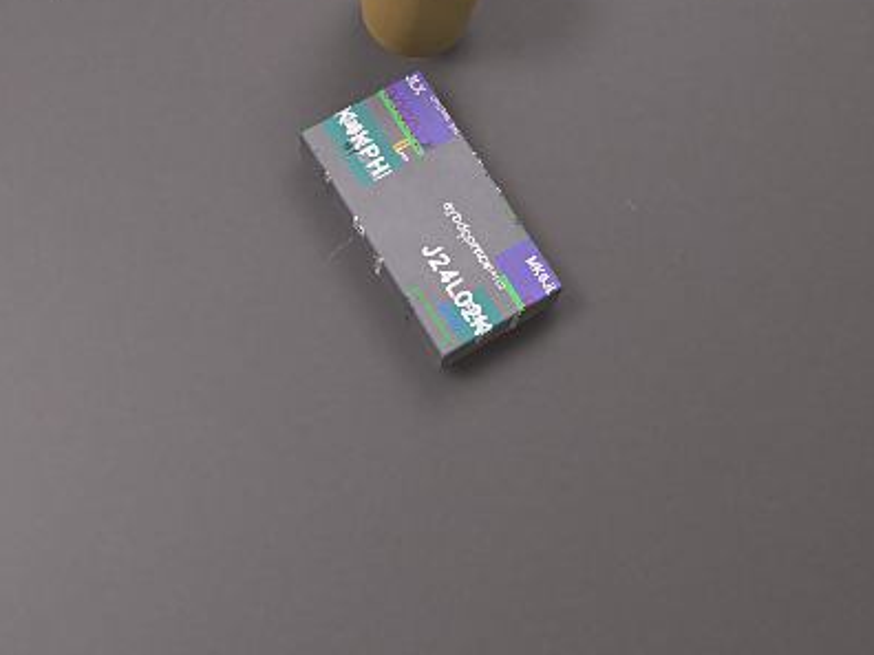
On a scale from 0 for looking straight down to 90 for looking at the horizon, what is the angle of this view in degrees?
17°
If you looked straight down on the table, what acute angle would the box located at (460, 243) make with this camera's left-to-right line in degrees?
58°
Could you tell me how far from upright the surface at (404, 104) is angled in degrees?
90°
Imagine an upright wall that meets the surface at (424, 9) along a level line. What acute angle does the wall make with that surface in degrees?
2°
